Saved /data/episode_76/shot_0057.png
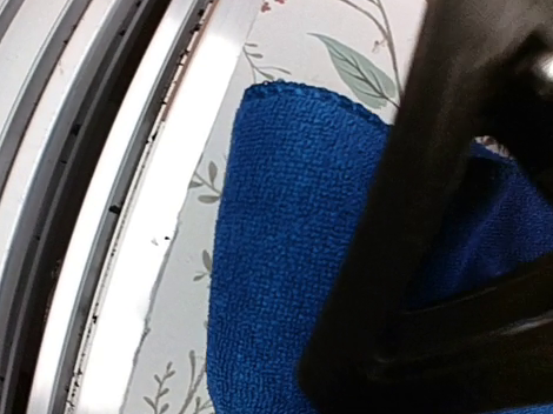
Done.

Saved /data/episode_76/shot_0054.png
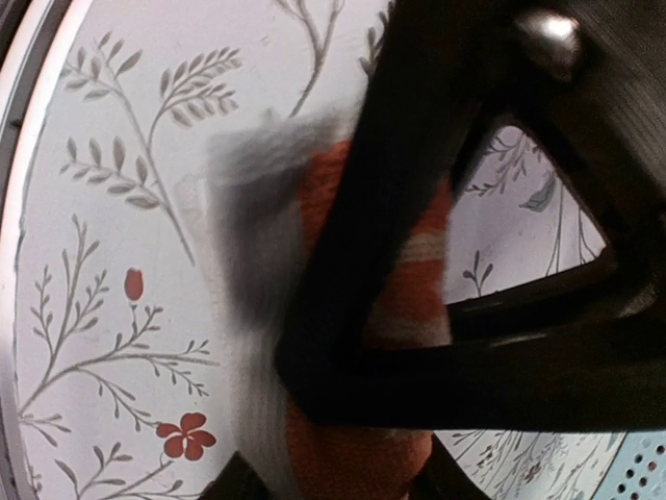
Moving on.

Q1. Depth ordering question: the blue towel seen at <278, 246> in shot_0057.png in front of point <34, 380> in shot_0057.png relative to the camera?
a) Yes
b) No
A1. a) Yes

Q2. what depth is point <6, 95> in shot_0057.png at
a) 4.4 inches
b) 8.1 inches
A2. a) 4.4 inches

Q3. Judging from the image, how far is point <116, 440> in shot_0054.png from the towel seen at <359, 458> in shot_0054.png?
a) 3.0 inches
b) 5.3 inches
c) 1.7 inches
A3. a) 3.0 inches

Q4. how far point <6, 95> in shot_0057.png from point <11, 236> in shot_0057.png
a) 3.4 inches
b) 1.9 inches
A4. b) 1.9 inches

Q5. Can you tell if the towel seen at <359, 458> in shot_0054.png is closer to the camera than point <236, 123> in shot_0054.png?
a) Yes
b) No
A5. a) Yes

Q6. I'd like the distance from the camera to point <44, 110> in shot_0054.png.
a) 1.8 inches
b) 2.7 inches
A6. b) 2.7 inches

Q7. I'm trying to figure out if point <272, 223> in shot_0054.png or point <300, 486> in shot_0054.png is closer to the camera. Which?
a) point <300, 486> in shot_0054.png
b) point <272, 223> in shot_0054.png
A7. a) point <300, 486> in shot_0054.png

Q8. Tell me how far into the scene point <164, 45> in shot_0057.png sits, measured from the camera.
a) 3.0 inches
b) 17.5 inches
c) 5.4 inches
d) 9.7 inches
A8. c) 5.4 inches

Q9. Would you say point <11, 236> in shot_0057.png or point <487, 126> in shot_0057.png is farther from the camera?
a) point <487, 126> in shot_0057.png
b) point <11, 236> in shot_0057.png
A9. b) point <11, 236> in shot_0057.png

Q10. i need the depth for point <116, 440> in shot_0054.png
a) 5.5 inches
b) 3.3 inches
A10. b) 3.3 inches

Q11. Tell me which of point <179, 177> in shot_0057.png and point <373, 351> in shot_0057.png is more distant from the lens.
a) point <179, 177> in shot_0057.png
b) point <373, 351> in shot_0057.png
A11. a) point <179, 177> in shot_0057.png

